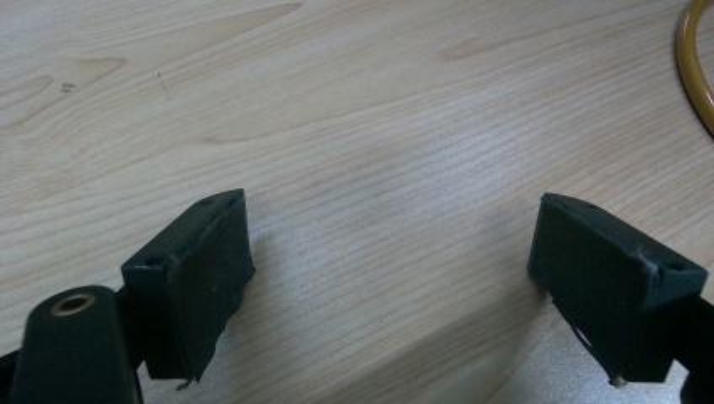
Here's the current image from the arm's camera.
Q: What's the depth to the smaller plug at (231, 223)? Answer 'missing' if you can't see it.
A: missing
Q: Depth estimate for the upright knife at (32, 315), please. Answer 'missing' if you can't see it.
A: missing
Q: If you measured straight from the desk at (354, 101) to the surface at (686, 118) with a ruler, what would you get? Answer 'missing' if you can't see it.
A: 0.140 metres.
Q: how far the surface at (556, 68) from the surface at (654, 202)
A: 0.069 metres.
